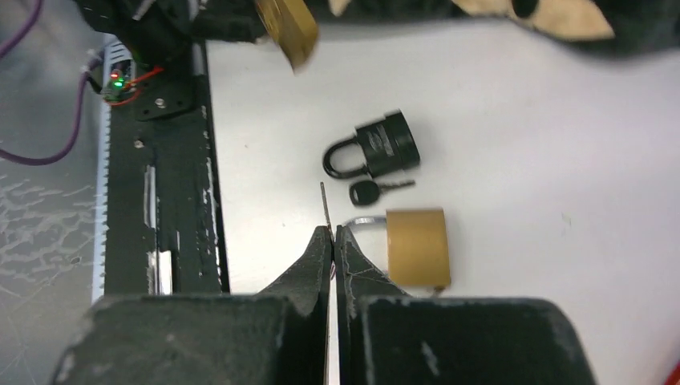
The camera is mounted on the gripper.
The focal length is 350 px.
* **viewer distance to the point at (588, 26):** 0.330 m
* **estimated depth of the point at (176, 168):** 0.367 m
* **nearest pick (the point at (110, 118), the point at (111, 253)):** The point at (111, 253)
